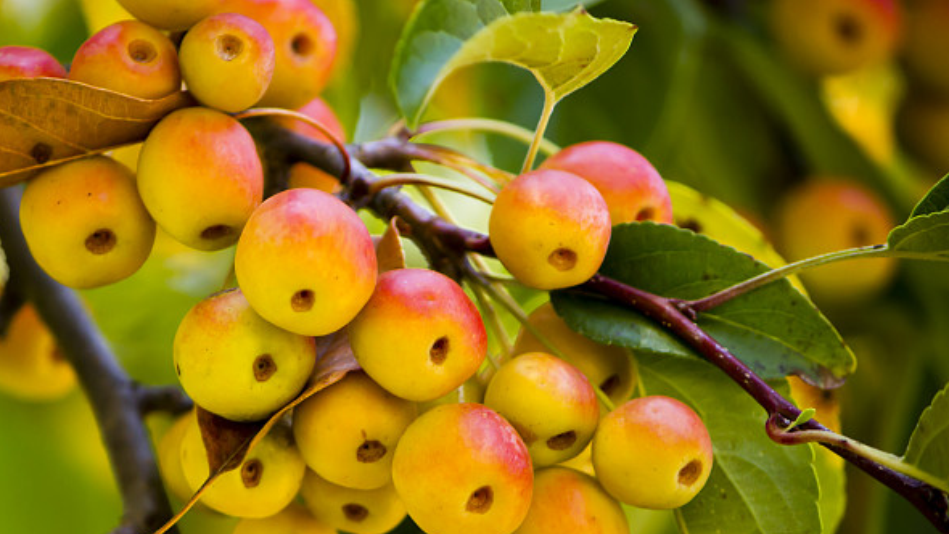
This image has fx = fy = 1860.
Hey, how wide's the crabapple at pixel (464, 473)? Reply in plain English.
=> Probably around 21 mm.
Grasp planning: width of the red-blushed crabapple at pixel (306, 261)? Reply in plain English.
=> I'd estimate 21 mm.
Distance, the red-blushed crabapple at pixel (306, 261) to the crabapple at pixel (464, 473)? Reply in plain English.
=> I get 37 mm.
